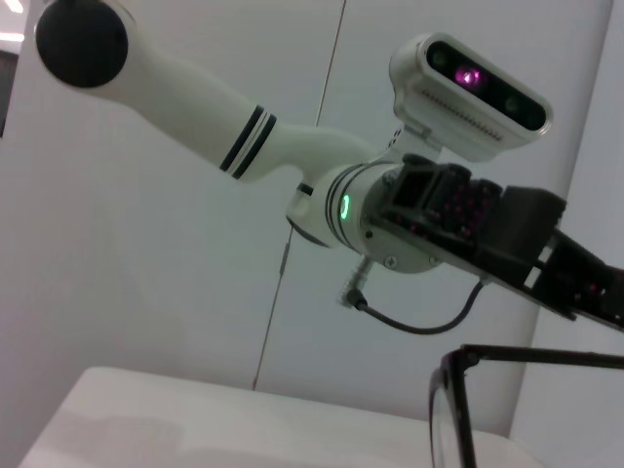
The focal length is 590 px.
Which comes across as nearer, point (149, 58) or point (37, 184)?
point (149, 58)

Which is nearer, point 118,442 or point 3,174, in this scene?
point 118,442

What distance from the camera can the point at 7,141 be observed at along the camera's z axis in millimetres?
716

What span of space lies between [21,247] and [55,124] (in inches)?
6.12

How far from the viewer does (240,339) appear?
782mm

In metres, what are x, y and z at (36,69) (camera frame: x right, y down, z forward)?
(-0.337, -0.199, 0.714)

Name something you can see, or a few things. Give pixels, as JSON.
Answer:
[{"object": "glasses", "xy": [536, 356]}]

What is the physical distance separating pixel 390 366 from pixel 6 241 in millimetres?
519

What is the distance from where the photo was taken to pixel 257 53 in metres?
0.750

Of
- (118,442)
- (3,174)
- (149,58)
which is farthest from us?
(3,174)

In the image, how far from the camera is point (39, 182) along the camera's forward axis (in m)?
0.725

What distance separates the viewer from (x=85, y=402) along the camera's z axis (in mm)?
626

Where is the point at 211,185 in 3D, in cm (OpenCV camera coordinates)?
(-13.8, -6.4, 75.7)

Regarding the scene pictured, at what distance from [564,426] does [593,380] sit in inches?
2.88

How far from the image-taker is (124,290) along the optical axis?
0.753m

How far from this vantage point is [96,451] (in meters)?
0.531

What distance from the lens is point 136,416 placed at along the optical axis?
62.2 centimetres

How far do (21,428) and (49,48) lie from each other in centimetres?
55.3
